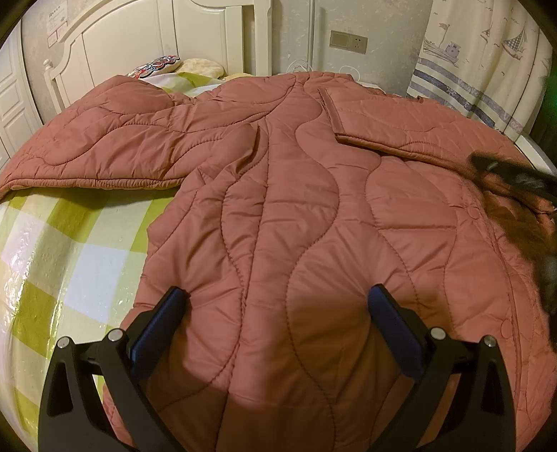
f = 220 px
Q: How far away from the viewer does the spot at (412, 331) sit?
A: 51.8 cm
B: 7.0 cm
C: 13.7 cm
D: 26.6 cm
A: B: 7.0 cm
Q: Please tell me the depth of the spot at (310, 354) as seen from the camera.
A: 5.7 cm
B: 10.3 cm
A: B: 10.3 cm
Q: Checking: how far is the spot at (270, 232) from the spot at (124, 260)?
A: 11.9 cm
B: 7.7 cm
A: A: 11.9 cm
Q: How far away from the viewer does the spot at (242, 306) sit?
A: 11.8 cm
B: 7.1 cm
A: A: 11.8 cm
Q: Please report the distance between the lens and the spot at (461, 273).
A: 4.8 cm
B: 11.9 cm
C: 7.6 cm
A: B: 11.9 cm
